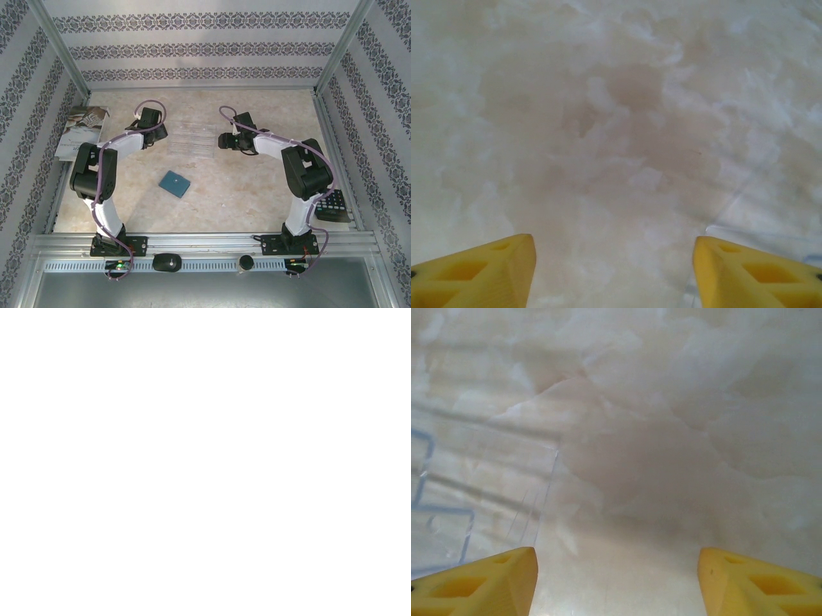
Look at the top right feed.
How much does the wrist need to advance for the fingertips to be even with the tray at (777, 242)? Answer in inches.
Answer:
2.1 in
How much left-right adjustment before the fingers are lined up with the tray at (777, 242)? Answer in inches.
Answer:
right: 4.2 in
